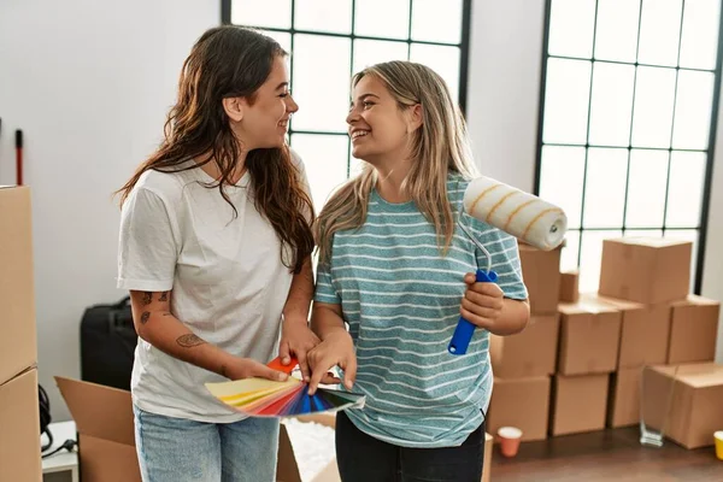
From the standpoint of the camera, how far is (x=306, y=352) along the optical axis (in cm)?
115

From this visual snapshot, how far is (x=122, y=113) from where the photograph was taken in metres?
2.55

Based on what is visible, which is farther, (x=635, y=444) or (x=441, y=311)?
(x=635, y=444)

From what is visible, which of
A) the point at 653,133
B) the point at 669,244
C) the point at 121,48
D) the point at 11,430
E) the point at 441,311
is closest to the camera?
the point at 11,430

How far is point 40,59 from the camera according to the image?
7.93 ft

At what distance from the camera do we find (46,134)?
2.46 metres

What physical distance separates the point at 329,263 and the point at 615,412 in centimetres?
235

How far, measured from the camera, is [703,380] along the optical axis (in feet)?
9.39

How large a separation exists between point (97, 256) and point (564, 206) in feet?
7.79

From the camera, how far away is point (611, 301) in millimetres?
3055

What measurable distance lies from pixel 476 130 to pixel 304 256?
2.05m

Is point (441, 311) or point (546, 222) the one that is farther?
point (441, 311)

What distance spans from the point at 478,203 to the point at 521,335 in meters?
1.91

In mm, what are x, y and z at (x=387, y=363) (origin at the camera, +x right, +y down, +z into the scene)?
(48, 228, 1183)

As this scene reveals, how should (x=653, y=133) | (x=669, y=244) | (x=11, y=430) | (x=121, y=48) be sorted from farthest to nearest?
(x=653, y=133) → (x=669, y=244) → (x=121, y=48) → (x=11, y=430)

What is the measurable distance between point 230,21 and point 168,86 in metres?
0.40

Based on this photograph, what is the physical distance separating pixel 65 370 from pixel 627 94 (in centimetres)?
313

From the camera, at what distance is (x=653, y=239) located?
3115 millimetres

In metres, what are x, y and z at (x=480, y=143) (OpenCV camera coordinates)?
(0.58, -0.48, 3.11)

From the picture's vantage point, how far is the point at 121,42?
2.51 meters

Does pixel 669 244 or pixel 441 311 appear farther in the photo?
pixel 669 244

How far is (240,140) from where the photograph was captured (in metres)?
1.19

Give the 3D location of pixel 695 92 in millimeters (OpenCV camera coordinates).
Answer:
(1938, -863, 3676)
